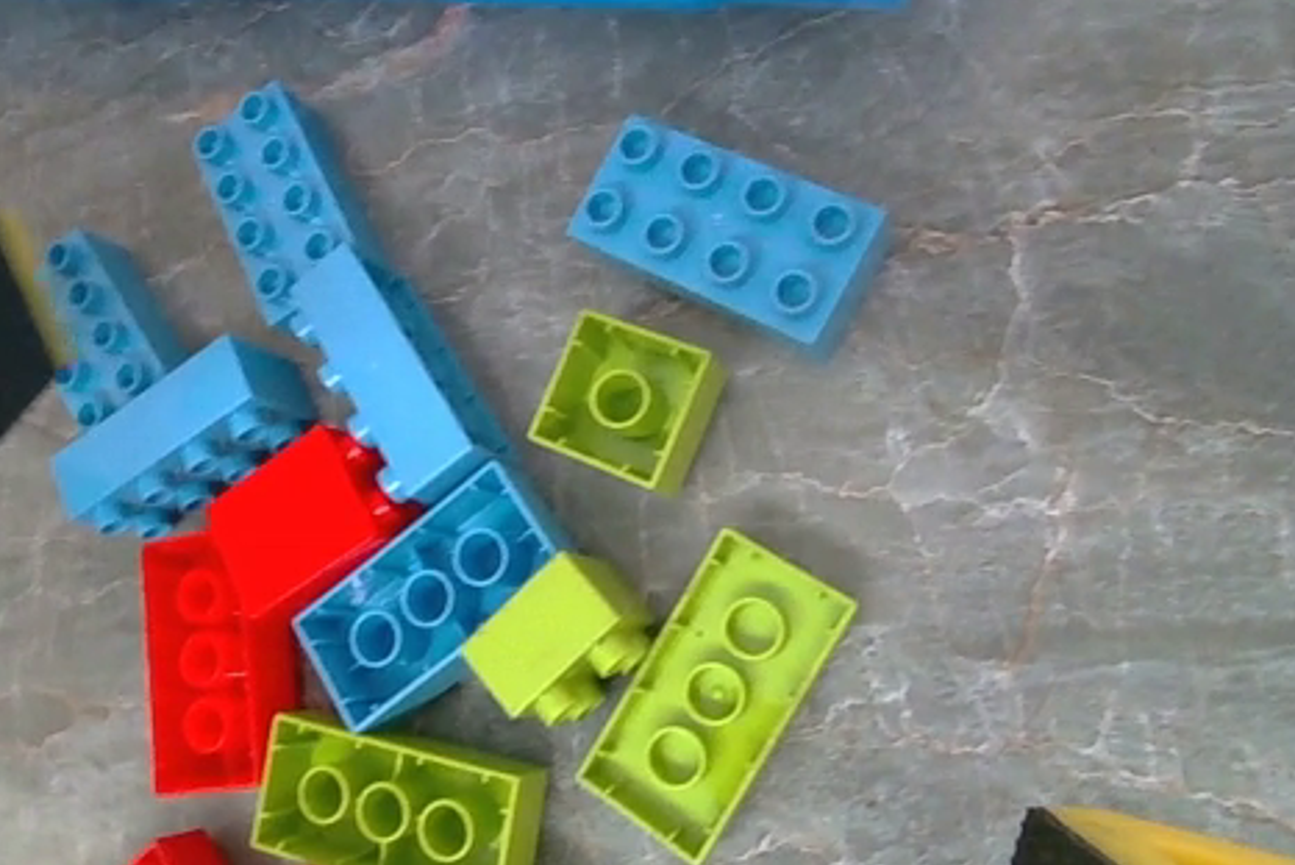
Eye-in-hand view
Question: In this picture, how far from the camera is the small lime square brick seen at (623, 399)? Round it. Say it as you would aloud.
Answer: Twenty-five centimetres.

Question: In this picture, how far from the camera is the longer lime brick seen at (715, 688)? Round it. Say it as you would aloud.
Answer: Twenty-three centimetres.

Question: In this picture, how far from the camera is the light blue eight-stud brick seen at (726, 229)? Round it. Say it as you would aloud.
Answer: Twenty-four centimetres.

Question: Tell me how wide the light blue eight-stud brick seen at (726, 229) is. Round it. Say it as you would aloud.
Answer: Three centimetres.

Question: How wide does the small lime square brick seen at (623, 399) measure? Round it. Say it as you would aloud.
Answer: Four centimetres.

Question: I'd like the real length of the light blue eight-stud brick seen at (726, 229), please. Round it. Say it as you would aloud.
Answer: Six centimetres.

